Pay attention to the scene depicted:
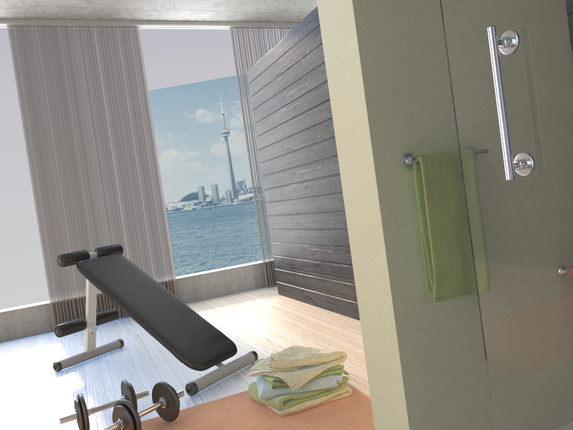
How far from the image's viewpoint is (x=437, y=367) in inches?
58.4

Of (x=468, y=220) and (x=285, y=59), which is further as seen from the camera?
(x=285, y=59)

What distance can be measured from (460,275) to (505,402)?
1.33 ft

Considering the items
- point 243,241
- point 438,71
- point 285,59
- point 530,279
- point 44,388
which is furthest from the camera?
point 243,241

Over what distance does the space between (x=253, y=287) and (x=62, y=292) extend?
72.3 inches

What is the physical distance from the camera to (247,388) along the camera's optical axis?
2425 mm

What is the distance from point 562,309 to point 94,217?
428 cm

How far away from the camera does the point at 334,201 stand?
348 centimetres

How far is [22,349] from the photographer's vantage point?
3936 millimetres

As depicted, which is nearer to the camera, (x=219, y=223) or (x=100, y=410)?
(x=100, y=410)

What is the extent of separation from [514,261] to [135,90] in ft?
14.3

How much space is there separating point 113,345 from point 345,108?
8.87ft

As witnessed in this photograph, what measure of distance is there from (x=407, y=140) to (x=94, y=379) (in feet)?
7.83

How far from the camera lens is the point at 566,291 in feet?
3.07

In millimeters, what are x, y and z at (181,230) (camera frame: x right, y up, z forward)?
(-7455, -1127, 35074)

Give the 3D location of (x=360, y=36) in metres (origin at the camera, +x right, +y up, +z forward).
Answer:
(0.21, 0.51, 1.41)

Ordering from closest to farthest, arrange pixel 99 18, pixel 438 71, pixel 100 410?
pixel 438 71 → pixel 100 410 → pixel 99 18

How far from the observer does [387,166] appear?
4.70 ft

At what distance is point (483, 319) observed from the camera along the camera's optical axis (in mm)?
1145

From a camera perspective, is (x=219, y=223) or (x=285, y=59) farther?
(x=219, y=223)

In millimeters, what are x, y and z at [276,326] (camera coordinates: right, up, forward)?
(-74, -798, 3546)

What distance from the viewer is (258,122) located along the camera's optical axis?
4.60 meters

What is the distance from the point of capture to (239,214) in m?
34.5
